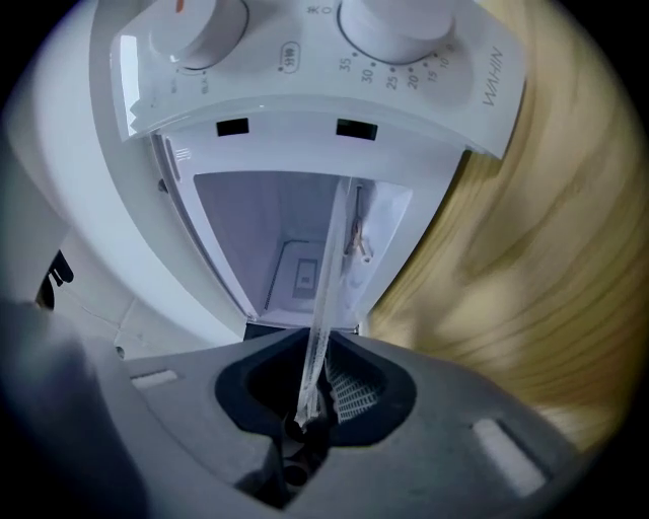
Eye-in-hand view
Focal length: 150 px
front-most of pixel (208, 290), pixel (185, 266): pixel (185, 266)
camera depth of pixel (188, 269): 56.2 centimetres
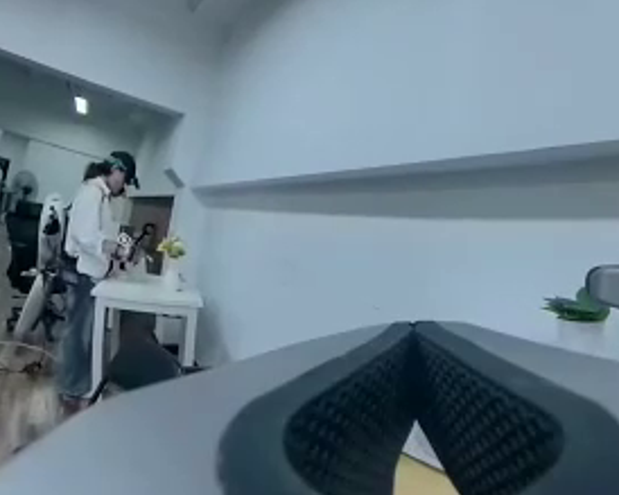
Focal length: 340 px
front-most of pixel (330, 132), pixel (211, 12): pixel (330, 132)
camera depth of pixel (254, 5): 261.4 centimetres
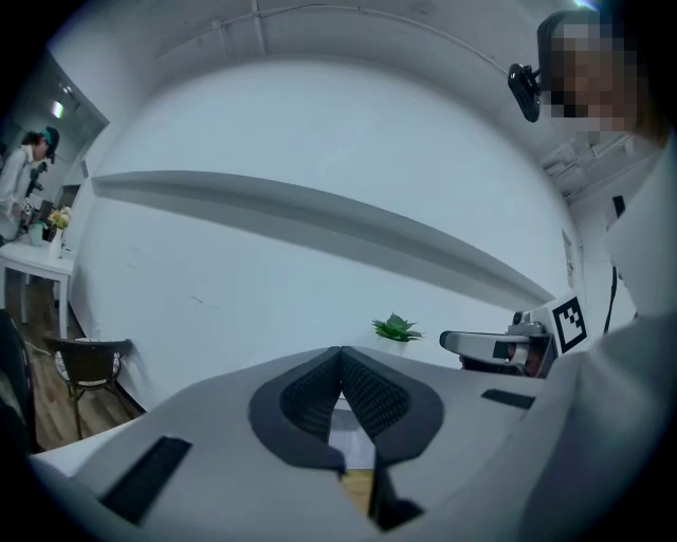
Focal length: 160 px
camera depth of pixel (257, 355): 54.7 centimetres
